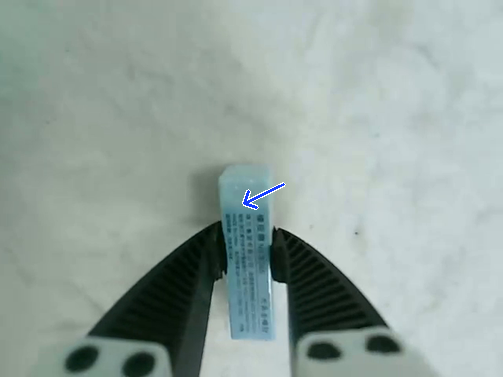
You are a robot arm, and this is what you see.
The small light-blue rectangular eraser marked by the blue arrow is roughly 1.5 centimeters across.
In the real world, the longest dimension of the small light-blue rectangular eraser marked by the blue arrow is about 6.4 centimeters.
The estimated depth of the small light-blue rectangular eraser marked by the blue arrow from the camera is 11.5 centimeters.
